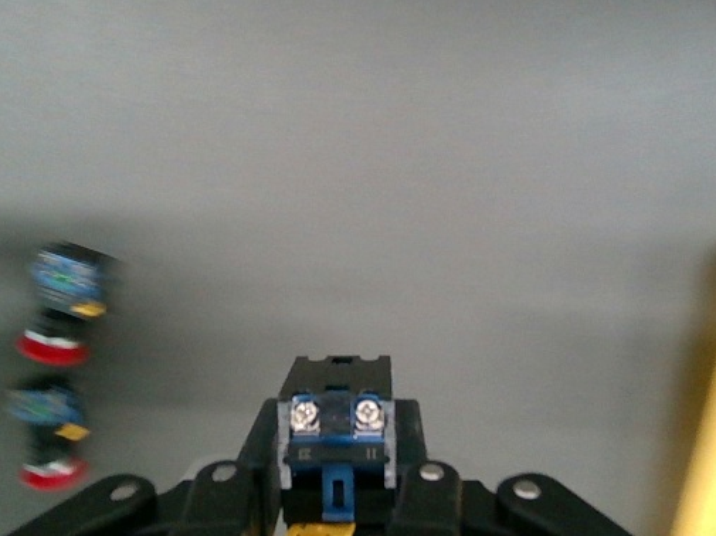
Comparing point (387, 431) and point (101, 451), the smaller distance from the camera belongs to point (387, 431).
Between point (297, 265) and point (101, 451), the distance is 21.9 centimeters.
Relative to the camera, point (297, 265) sits at a depth of 38.6 centimeters.
